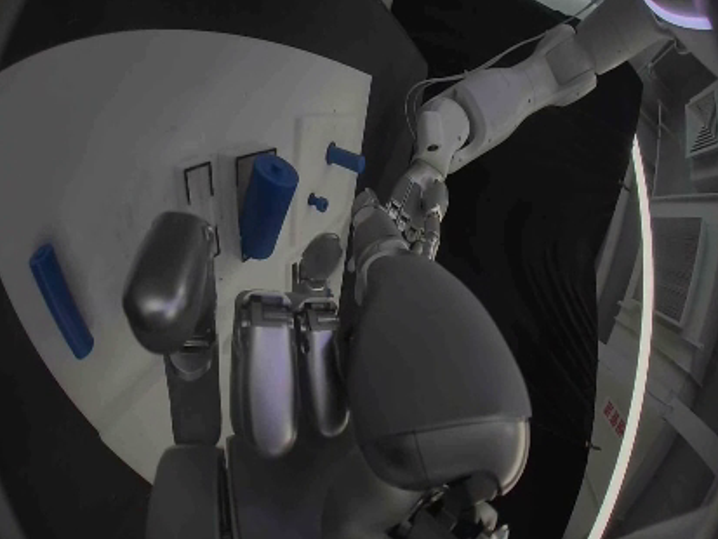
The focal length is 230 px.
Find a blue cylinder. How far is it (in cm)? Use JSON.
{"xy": [272, 188], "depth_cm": 14.9}
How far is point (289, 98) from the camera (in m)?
0.183
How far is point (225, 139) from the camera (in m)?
0.142
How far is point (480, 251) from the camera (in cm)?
87.4
